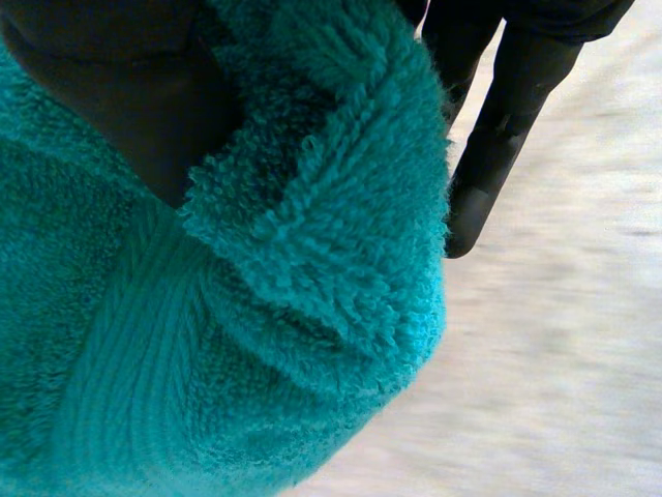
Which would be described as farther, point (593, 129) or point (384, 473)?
point (593, 129)

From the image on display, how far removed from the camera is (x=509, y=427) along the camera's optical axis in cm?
45.4

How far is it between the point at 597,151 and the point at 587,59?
16.3cm

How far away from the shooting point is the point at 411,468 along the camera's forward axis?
1.519ft

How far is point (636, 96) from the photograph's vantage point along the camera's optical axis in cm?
56.3

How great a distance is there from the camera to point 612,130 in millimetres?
553

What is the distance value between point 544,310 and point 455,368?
0.422 ft

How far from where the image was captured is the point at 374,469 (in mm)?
471

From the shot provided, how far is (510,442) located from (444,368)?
10.3cm

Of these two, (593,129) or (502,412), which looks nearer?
(502,412)

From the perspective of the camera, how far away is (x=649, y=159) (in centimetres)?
52.7

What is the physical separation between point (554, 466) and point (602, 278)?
22.3cm

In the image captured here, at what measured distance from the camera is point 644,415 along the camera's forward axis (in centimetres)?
42.9

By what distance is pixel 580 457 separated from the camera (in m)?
0.429

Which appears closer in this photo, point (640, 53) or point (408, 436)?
point (408, 436)

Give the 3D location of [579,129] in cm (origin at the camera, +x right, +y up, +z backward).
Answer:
(35.3, 16.1, -56.5)

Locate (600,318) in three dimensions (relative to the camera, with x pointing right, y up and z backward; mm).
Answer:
(320, -86, -473)

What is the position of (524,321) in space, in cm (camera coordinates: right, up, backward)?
(23.9, -9.2, -49.1)

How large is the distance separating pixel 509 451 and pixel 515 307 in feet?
0.539

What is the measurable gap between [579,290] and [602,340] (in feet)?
0.200

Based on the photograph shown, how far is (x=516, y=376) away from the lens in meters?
0.472
